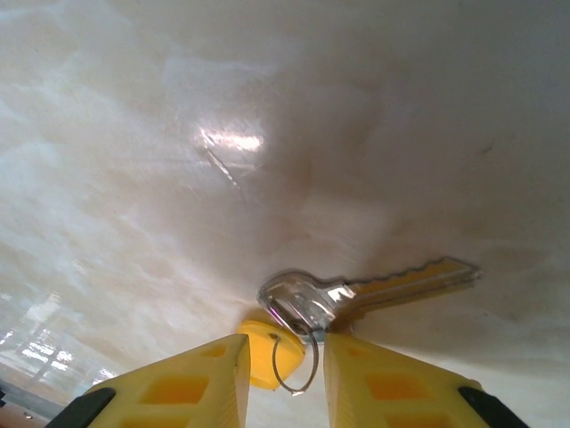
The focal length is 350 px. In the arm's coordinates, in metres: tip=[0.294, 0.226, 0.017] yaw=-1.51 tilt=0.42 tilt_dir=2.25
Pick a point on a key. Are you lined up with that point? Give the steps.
Key: pixel (296, 298)
Spot straight below the gripper: (296, 327)
Gap right in the picture ≈ 0.000 m
Gap up in the picture ≈ 0.012 m
Picture right, in the arm's axes = (cos(yaw), sin(yaw)) = (cos(-1.51), sin(-1.51)) = (0.061, -0.998)
Picture up, in the arm's axes = (-sin(yaw), cos(yaw)) = (0.998, 0.061)
Move = gap right · picture right + gap up · picture up = 0.000 · (0.061, -0.998) + 0.012 · (0.998, 0.061) = (0.012, 0.001) m
Target = tip + move = (0.294, 0.226) + (0.012, 0.001) = (0.306, 0.227) m
Length of the move = √(0.012² + 0.001²) = 0.012 m
Lined up (within 0.02 m)? 0.012 < 0.02, so yes
